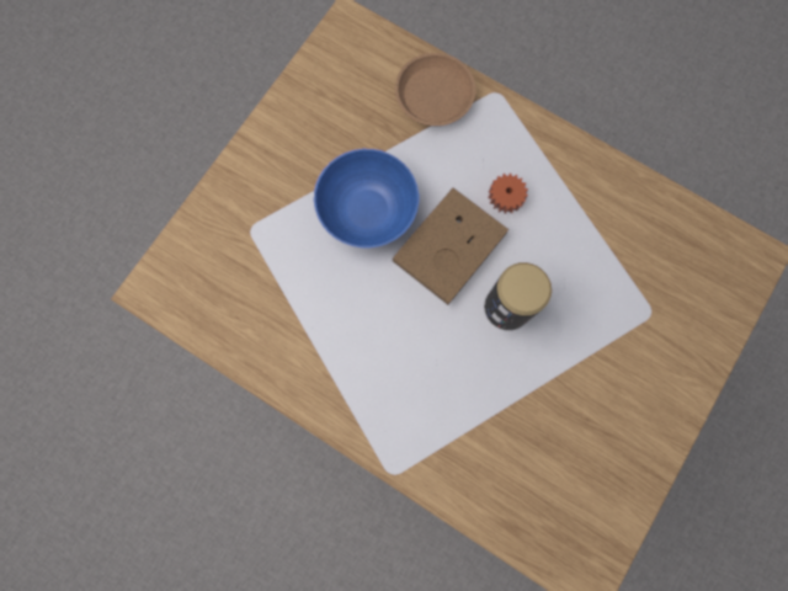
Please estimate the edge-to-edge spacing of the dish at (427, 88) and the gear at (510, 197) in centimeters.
10.4 centimetres
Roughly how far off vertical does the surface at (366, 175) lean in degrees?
47°
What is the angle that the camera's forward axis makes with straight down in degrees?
13°
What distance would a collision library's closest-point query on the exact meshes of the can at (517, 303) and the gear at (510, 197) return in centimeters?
10.5 centimetres
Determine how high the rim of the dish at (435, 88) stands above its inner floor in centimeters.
1.5 centimetres
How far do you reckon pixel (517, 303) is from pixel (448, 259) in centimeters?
15.4 centimetres
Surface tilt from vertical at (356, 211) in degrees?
90°
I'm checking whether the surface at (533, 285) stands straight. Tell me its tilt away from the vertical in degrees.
90°
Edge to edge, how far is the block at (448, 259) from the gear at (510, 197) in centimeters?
1.8 centimetres
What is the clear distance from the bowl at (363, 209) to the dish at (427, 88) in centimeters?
8.1 centimetres
